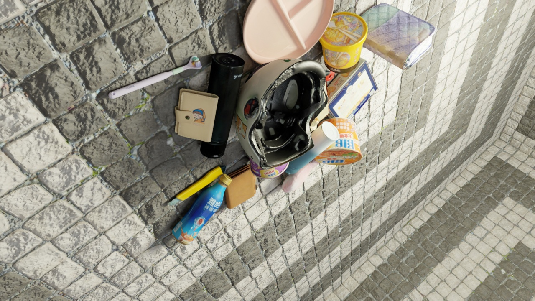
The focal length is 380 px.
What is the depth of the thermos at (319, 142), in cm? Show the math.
Opposite edges: (287, 173), (335, 126)
Real size parallel to the image plane ≈ 20.2 cm
Size in pixels = √((335 - 287)² + (173 - 126)²) = 67 px
Depth = focal length × real size / size in pixels = 380 × 20.2 / 67 = 114.6 cm
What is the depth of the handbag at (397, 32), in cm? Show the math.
Opposite edges: (361, 14), (430, 47)
Real size parallel to the image plane ≈ 20.2 cm
Size in pixels = √((430 - 361)² + (47 - 14)²) = 76 px
Depth = focal length × real size / size in pixels = 380 × 20.2 / 76 = 101.0 cm
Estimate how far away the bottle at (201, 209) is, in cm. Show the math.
Opposite edges: (229, 176), (178, 241)
Real size parallel to the image plane ≈ 22.5 cm
Size in pixels = √((229 - 178)² + (241 - 176)²) = 83 px
Depth = focal length × real size / size in pixels = 380 × 22.5 / 83 = 103.0 cm
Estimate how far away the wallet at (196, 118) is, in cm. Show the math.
Opposite edges: (199, 91), (190, 138)
Real size parallel to the image plane ≈ 10.4 cm
Size in pixels = √((199 - 190)² + (138 - 91)²) = 48 px
Depth = focal length × real size / size in pixels = 380 × 10.4 / 48 = 82.3 cm
